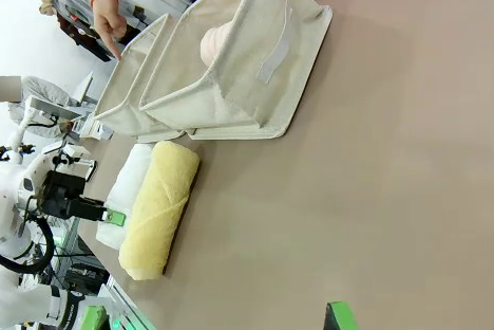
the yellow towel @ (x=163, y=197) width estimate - 0.078m.
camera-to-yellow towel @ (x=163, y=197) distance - 0.591m.
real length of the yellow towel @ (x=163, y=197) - 0.221m.
